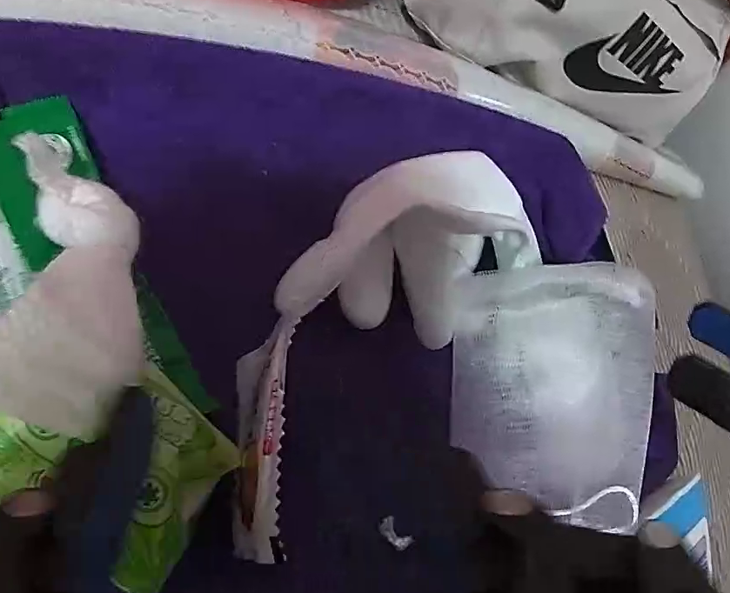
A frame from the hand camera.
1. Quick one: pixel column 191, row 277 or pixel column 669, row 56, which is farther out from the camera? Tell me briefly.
Pixel column 669, row 56, by depth.
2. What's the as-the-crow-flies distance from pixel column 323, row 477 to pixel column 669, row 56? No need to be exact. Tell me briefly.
About 38 centimetres.
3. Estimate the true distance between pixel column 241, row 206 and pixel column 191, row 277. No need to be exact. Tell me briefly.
About 4 centimetres.
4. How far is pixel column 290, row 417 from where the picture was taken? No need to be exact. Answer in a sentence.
I'd say 18 centimetres.
